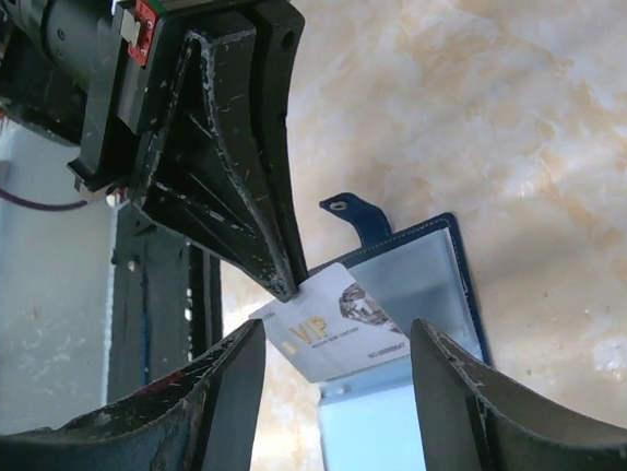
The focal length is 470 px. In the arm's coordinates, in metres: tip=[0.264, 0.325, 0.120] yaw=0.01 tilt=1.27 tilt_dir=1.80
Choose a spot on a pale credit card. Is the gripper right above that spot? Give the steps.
Pale credit card: pixel (331, 330)
Where the gripper would land: (463, 364)
Gap right in the image ≈ -0.047 m
Gap up in the image ≈ 0.015 m
Image right, in the arm's axes = (cos(yaw), sin(yaw)) = (cos(0.01), sin(0.01)) = (1.000, 0.010)
Image up, in the arm's axes = (-sin(yaw), cos(yaw)) = (-0.010, 1.000)
Move = gap right · image right + gap up · image up = -0.047 · (1.000, 0.010) + 0.015 · (-0.010, 1.000) = (-0.047, 0.015) m
Goal = tip + move = (0.264, 0.325) + (-0.047, 0.015) = (0.217, 0.340) m
Length of the move = √((-0.047)² + 0.015²) = 0.049 m
Lined up (within 0.02 m)? 0.049 ≥ 0.02, so no
